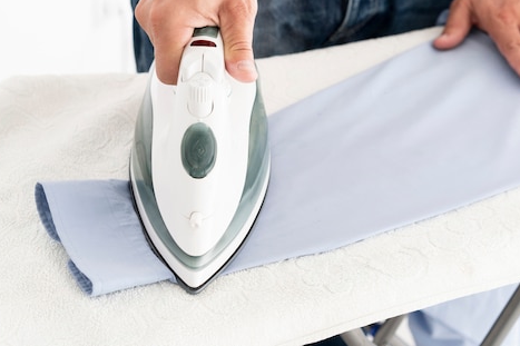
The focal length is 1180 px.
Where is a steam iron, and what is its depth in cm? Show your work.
Position in the image: (198, 162)
Edges: (192, 292), (207, 27)
Apparent span = sqrt((207 - 192)^2 + (292 - 27)^2) = 265 px
Actual span ≈ 22.7 cm
Depth = focal length * actual span / apparent span = 1180 * 22.7 / 265 = 101.1 cm
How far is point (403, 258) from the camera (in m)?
1.034
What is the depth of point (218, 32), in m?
1.036
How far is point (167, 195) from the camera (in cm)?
101.0
